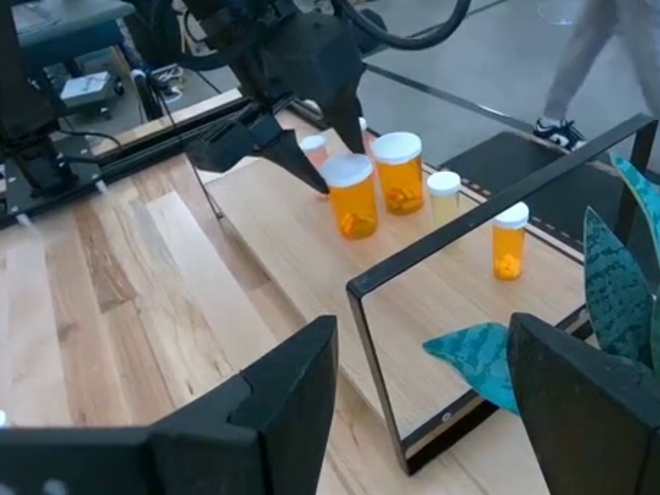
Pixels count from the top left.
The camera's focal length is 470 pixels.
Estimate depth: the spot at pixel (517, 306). Its depth is about 331mm.
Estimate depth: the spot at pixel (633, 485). Its depth is about 56mm.
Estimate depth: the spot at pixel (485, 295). Its depth is about 347mm.
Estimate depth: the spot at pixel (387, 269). Its depth is about 201mm.
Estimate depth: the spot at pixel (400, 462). Its depth is about 299mm.
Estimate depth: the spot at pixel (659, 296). Its depth is about 176mm.
